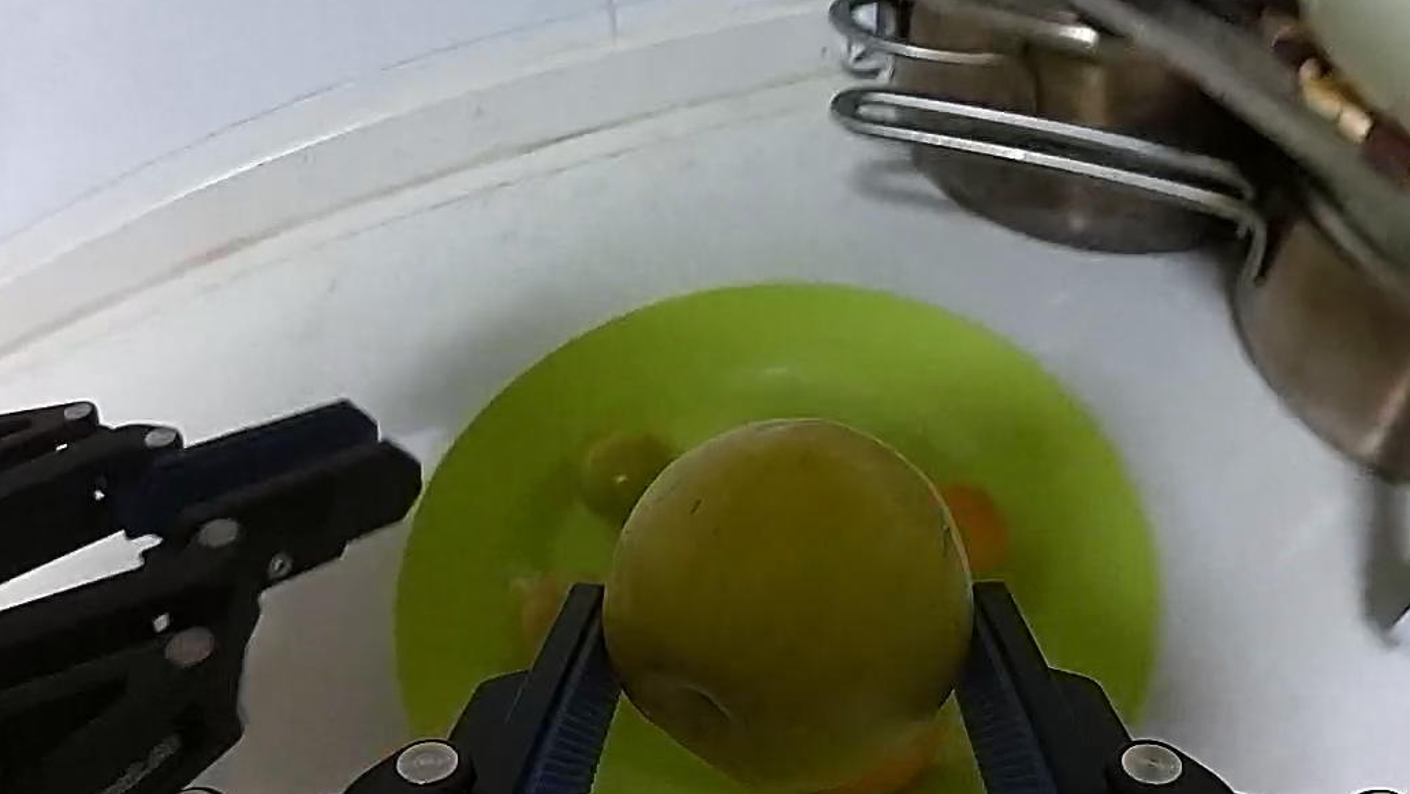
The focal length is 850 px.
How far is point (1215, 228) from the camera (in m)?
0.340
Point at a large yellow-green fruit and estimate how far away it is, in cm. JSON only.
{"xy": [786, 615], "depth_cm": 9.5}
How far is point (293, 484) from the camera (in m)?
0.137
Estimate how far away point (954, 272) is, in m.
0.344
